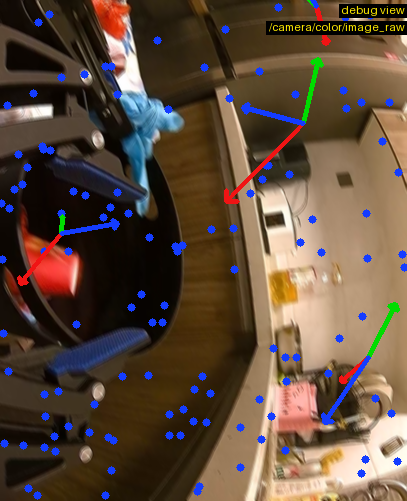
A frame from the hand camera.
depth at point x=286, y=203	91.0 cm
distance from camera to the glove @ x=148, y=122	15.6 cm
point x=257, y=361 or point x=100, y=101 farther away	point x=257, y=361
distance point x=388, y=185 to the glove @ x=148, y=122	124.3 cm
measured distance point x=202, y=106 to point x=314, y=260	91.6 cm
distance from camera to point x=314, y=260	113.1 cm
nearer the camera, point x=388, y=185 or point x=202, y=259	point x=202, y=259
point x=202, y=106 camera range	82.4 cm
